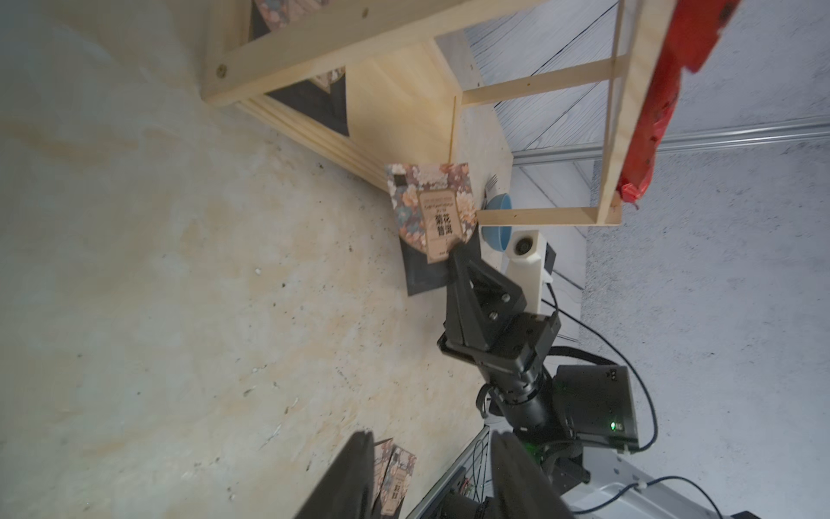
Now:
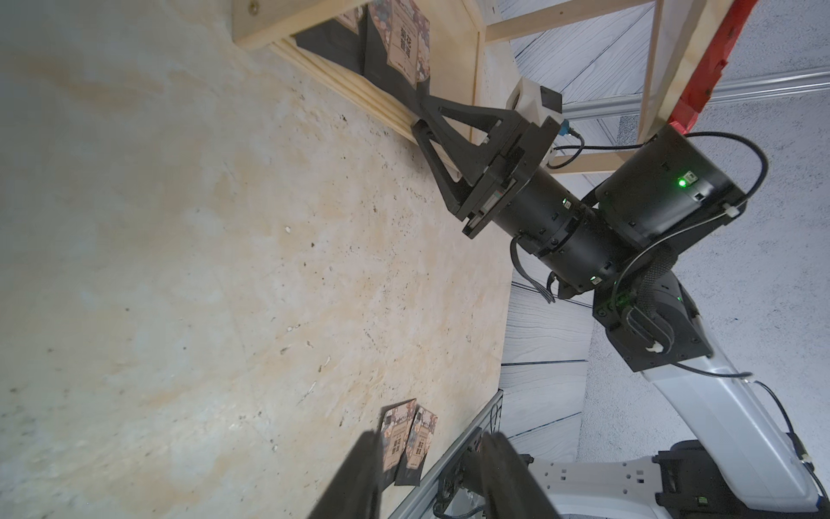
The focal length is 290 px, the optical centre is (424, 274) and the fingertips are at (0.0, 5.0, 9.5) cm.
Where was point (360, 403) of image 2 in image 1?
[330, 445]
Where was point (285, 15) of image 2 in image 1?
[253, 78]
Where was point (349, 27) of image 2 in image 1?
[323, 88]
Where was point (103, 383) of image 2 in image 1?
[44, 433]
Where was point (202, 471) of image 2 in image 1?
out of view
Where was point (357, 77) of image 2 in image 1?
[334, 134]
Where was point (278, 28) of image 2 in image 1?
[245, 89]
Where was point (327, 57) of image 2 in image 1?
[303, 115]
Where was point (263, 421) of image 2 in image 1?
[220, 467]
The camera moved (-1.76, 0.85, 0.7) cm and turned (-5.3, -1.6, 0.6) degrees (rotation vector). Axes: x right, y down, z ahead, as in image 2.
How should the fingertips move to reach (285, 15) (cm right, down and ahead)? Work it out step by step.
In image 1: (253, 78)
Lens distortion: small, but non-square pixels can throw off triangulation
Depth by eye ~ 13.4 cm
Right of the camera ~ -6.4 cm
Down from the camera ~ -11.2 cm
From the fingertips = (right, down, depth) - fingertips = (-6.4, -11.2, 13.4) - (0.0, 5.0, 9.5) = (-6.4, -16.2, 3.9) cm
If I closed now, would that point be between the fingertips? no
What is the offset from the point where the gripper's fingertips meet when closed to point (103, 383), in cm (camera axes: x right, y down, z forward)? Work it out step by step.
In image 1: (44, 433)
Lens distortion: small
Corrected for the turn = (44, 433) rotated by (5.3, 1.6, -0.6) degrees = (82, 399)
Disparity in x = 82 - 103 = -21 px
Pixels from centre = 82 - 424 = -342 px
Depth = (focal length * move right - pixels from centre * move ahead) / disparity = (290 * (-1.76) - (-342) * 0.7) / (-21) = (-510.4 - (-239.4)) / (-21) = -271 / (-21) = 12.9 cm
Right of the camera ~ -14.4 cm
Down from the camera ~ 4.5 cm
From the fingertips = (right, down, depth) - fingertips = (-14.4, 4.5, 12.9) - (0.0, 5.0, 9.5) = (-14.4, -0.5, 3.4) cm
If I closed now, would that point be between the fingertips? no
